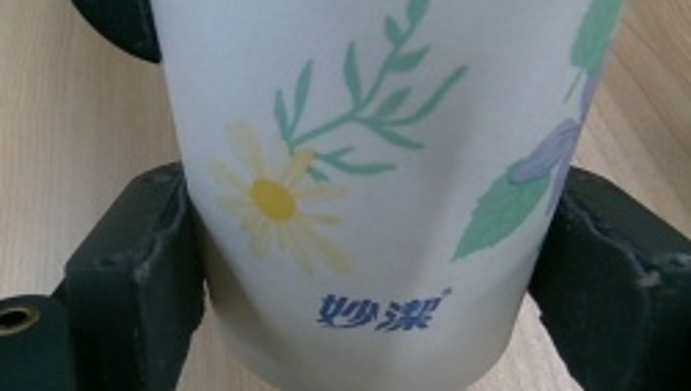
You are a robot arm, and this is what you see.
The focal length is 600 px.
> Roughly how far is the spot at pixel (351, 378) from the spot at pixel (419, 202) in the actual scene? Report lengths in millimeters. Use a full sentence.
Between the spot at pixel (351, 378) and the spot at pixel (419, 202), the distance is 33 millimeters.
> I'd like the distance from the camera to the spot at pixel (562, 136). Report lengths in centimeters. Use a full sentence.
The range from the camera to the spot at pixel (562, 136) is 6.9 centimeters.
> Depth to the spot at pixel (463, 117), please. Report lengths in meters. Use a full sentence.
In this image, the depth of the spot at pixel (463, 117) is roughly 0.060 meters.
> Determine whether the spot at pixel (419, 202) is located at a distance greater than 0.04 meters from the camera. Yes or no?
Yes.
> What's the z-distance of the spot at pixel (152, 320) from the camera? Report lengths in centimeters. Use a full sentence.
From where the picture was taken, the spot at pixel (152, 320) is about 7.0 centimeters away.
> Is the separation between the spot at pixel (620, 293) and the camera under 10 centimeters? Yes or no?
Yes.
